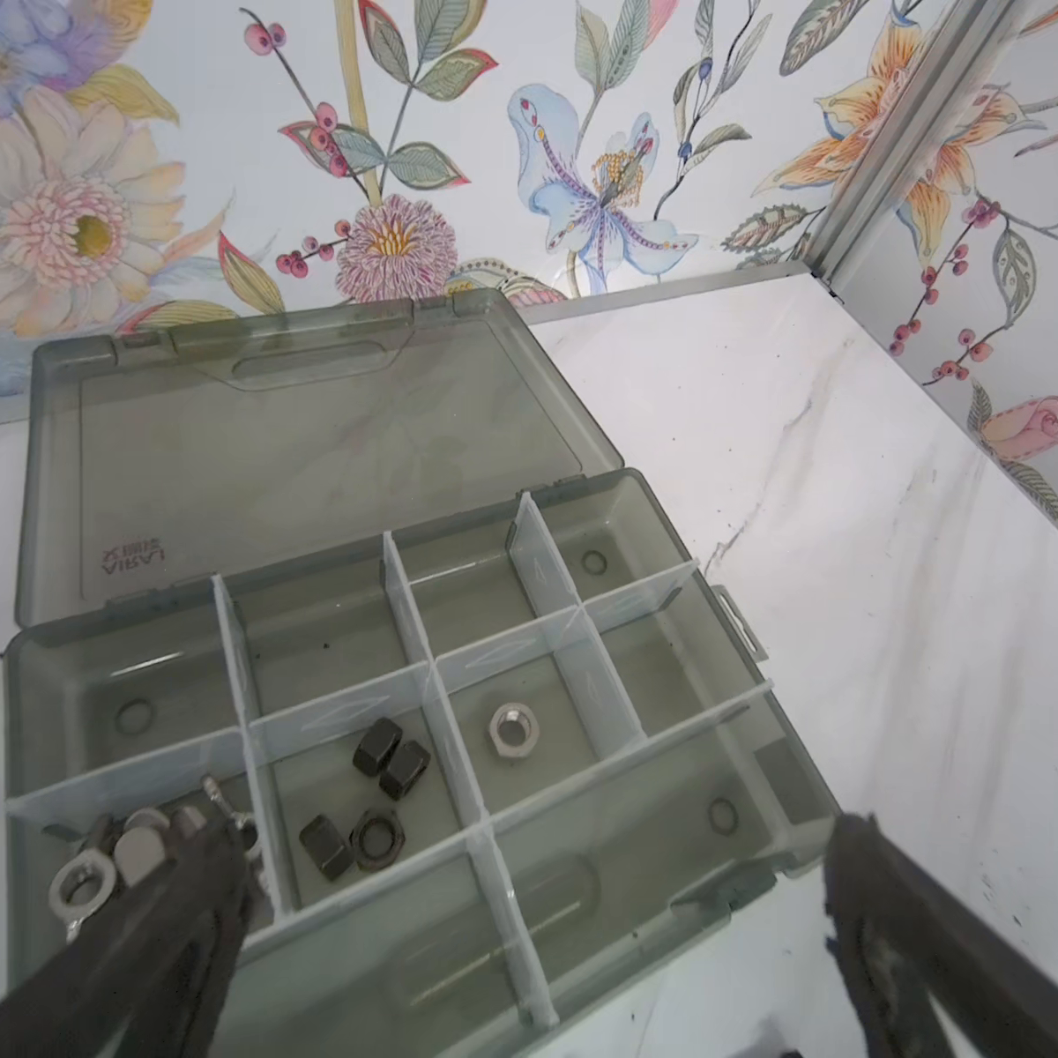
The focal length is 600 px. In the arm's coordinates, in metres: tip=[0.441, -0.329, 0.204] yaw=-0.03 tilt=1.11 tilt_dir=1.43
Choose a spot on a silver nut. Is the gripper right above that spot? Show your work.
Silver nut: pixel (513, 730)
Spot straight below the gripper: (436, 931)
Error right in the picture: about 0.031 m
Error up in the picture: about 0.077 m
Picture right, in the arm's axes = (cos(yaw), sin(yaw)) = (cos(-0.03), sin(-0.03)) = (1.000, -0.030)
Picture up, in the arm's axes = (-sin(yaw), cos(yaw)) = (0.030, 1.000)
Move = error right * picture right + error up * picture up = 0.031 * (1.000, -0.030) + 0.077 * (0.030, 1.000) = (0.033, 0.076) m
Goal = tip + move = (0.441, -0.329) + (0.033, 0.076) = (0.474, -0.253) m
Length of the move = sqrt(0.033^2 + 0.076^2) = 0.083 m
Lined up (within 0.02 m)? 0.083 >= 0.02, so no
